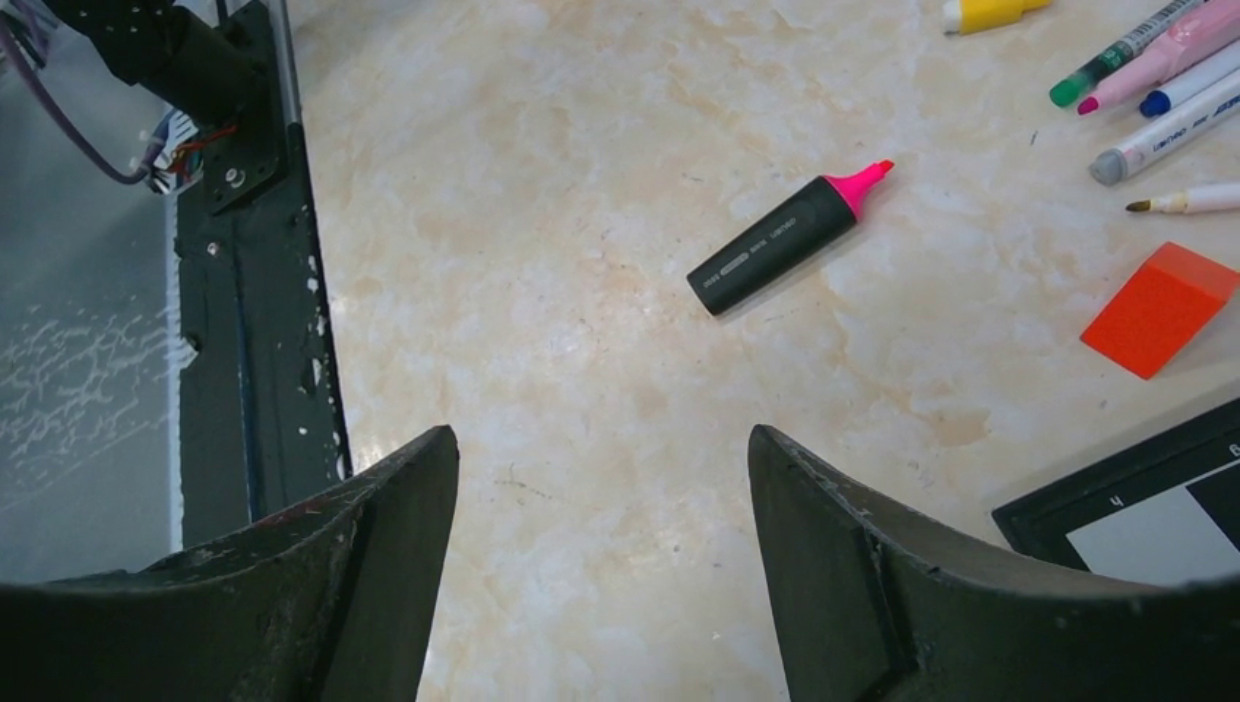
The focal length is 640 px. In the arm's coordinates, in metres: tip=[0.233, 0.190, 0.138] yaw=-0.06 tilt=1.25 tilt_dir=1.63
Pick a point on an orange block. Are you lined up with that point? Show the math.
Orange block: pixel (1182, 285)
Going straight down, the gripper lands at: (717, 507)
Error right in the image ≈ 0.164 m
Error up in the image ≈ 0.059 m
Image right, in the arm's axes = (cos(yaw), sin(yaw)) = (cos(-0.06), sin(-0.06)) = (0.998, -0.060)
Image up, in the arm's axes = (-sin(yaw), cos(yaw)) = (0.060, 0.998)
Move = error right × image right + error up × image up = 0.164 × (0.998, -0.060) + 0.059 × (0.060, 0.998) = (0.167, 0.049) m
New position = tip + move = (0.233, 0.190) + (0.167, 0.049) = (0.400, 0.239) m
Length of the move = √(0.167² + 0.049²) = 0.174 m
Lined up (within 0.02 m)? 0.174 ≥ 0.02, so no
